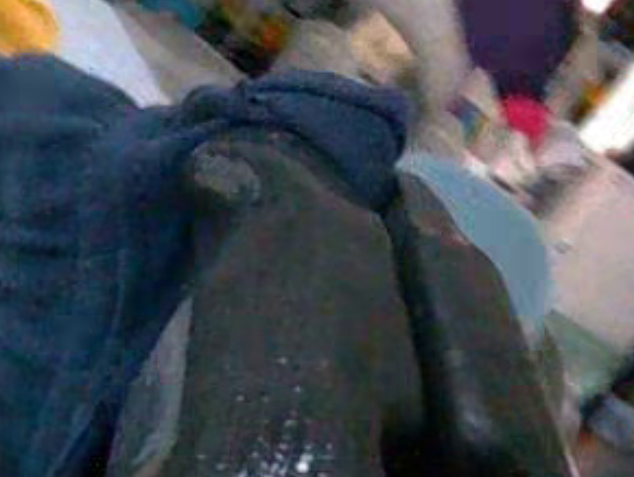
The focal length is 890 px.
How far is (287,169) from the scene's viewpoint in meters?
0.076

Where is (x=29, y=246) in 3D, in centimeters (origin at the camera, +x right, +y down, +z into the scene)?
(-3.8, 0.1, 11.4)

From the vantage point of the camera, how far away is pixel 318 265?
0.066 m

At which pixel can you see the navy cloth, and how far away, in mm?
(57, 307), 109 mm

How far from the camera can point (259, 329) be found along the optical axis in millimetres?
63

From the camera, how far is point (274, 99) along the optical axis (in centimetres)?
9.5

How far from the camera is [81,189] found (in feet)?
0.334

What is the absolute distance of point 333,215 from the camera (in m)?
0.072

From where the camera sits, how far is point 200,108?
3.79 inches

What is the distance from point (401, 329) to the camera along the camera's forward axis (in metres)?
0.069
